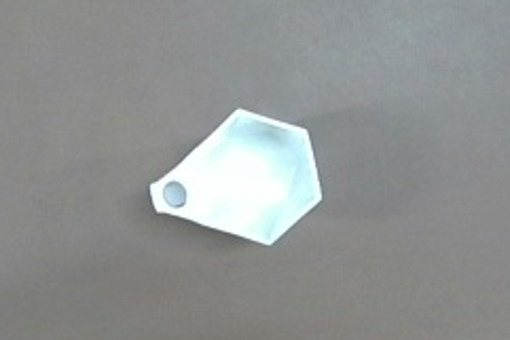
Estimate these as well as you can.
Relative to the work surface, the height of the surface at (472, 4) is 0 mm.
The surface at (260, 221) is 44 mm above the work surface.
